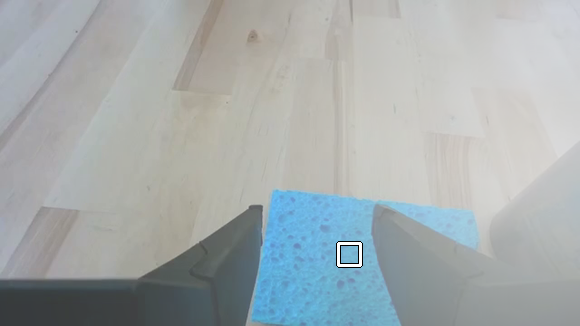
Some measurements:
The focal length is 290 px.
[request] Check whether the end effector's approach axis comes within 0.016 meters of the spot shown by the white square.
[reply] no
